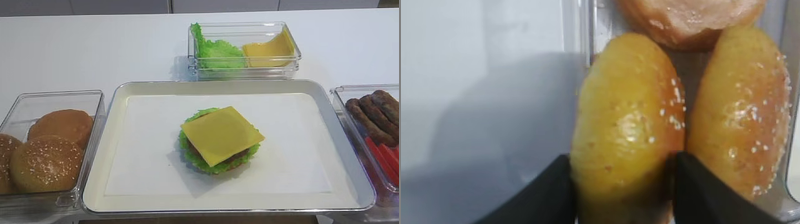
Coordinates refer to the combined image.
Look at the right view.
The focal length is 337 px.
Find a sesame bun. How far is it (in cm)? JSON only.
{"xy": [625, 129], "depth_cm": 10.4}
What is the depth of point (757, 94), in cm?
13.8
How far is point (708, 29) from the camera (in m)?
0.173
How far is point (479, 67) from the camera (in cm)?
16.0
